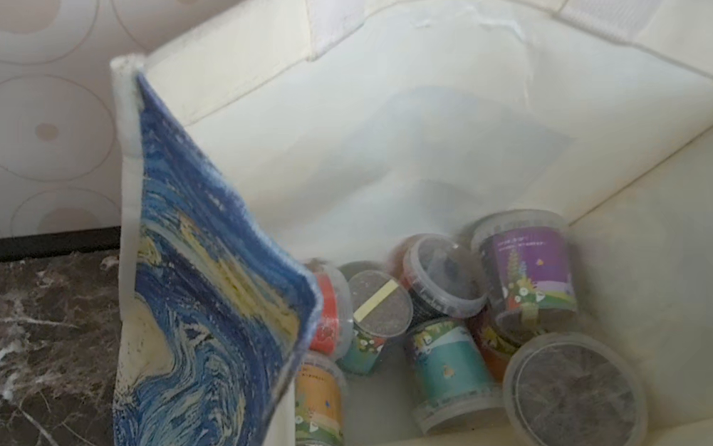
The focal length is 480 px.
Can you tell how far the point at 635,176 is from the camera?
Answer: around 0.353 m
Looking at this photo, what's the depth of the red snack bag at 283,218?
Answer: red snack bag not found
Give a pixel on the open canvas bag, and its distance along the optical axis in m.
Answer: 439,134, 0.315 m
